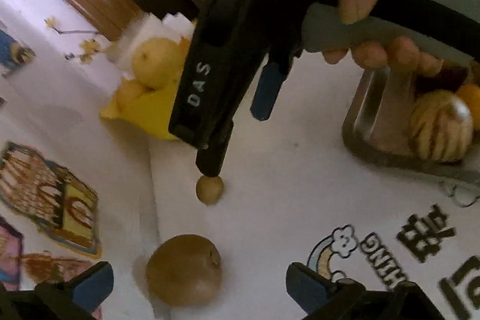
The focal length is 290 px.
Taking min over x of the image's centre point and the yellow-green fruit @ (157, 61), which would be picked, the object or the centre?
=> the object
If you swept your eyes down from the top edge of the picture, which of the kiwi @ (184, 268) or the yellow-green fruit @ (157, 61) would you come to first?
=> the yellow-green fruit
